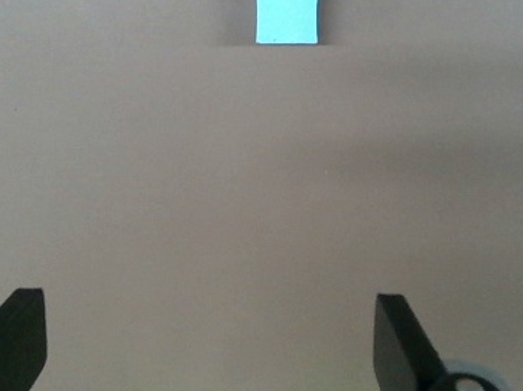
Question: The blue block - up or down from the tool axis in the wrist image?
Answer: Up.

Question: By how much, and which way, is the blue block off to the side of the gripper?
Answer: Right: 0.050 m.

